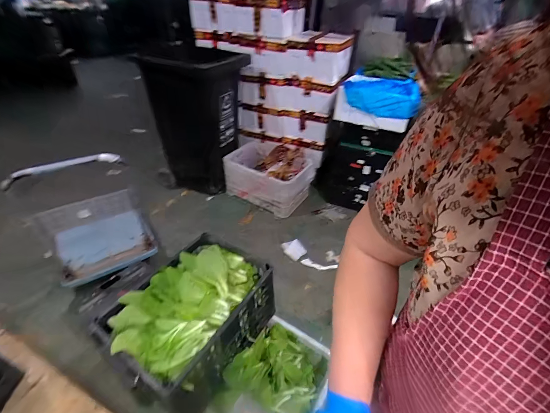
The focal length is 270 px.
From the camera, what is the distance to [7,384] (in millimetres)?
949

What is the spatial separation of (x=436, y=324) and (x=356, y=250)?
0.18 metres

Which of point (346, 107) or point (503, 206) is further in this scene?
point (346, 107)

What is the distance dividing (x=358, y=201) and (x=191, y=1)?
150.6 centimetres

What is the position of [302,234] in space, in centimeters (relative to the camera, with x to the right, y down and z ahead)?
(17.9, 18.5, 179.5)

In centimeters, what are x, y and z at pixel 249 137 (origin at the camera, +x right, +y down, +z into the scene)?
(-18.5, -49.9, 199.6)

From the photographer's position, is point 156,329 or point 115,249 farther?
point 115,249

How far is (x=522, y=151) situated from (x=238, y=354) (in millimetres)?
962

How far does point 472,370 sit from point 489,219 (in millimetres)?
104

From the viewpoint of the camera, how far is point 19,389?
93.0cm

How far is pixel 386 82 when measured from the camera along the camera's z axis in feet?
5.34

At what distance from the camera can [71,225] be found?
1.17m

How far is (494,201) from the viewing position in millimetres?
184

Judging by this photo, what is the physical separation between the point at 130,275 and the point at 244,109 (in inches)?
48.01

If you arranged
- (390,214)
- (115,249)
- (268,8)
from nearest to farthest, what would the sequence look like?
(390,214) < (268,8) < (115,249)

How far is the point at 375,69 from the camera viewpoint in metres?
1.56

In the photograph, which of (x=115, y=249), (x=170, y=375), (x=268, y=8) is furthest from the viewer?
(x=115, y=249)

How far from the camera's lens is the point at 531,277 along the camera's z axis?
0.17 meters

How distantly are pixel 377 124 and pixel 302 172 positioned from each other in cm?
54.8

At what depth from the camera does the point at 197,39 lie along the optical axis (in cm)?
155.3

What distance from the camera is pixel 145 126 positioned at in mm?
2299

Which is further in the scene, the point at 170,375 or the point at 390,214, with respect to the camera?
the point at 170,375

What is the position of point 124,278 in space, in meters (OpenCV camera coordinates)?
(-0.729, 0.346, 1.326)
